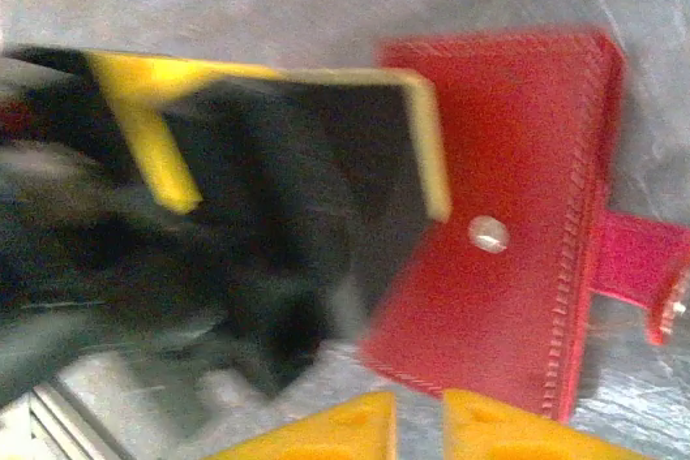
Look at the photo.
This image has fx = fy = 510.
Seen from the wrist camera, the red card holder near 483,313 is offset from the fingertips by 18 mm to the right.
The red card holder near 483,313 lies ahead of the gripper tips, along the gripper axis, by 47 mm.
